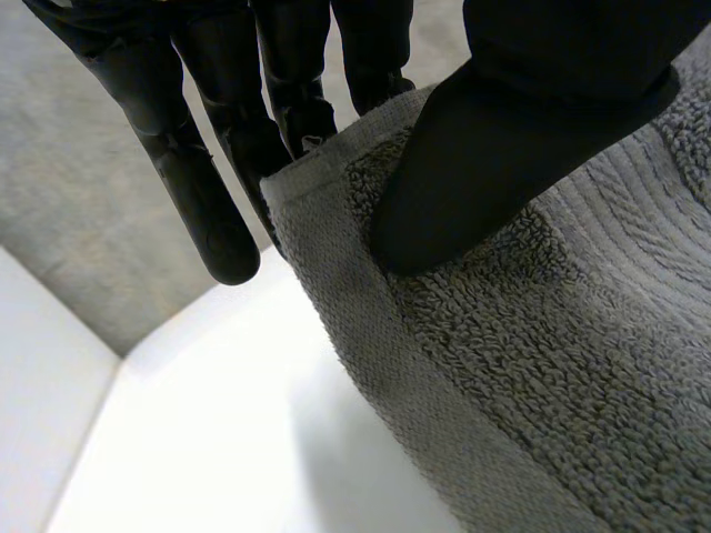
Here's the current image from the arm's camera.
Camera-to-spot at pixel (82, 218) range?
52.8 cm

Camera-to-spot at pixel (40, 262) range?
52.7 cm

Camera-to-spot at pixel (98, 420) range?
43.1 cm

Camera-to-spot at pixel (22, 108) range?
48.2 cm

